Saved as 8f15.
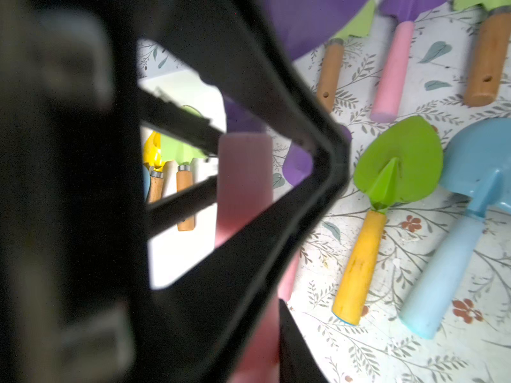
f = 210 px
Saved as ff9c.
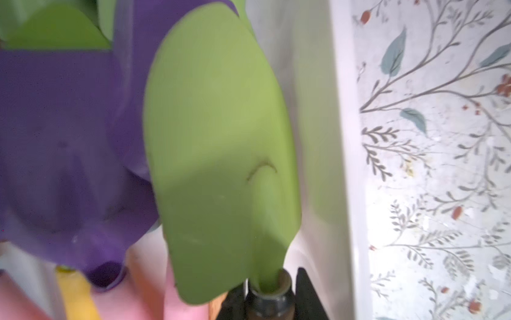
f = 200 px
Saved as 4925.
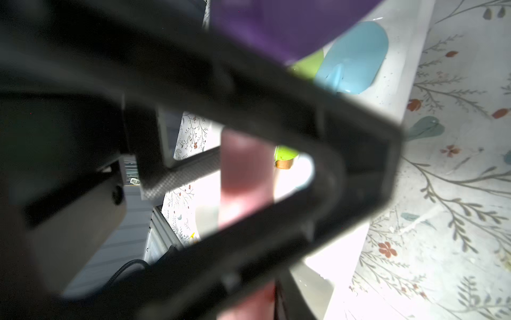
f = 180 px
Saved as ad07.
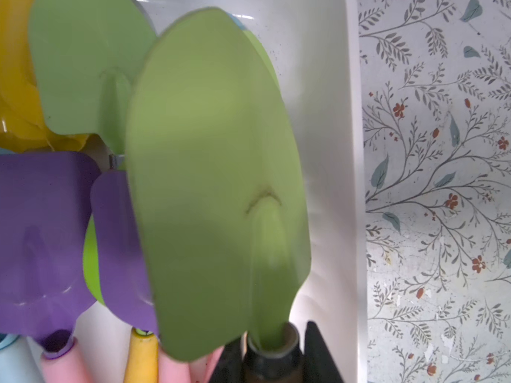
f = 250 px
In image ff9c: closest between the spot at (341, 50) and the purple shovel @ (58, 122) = the spot at (341, 50)
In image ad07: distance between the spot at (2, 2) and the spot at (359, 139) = 8.4 in
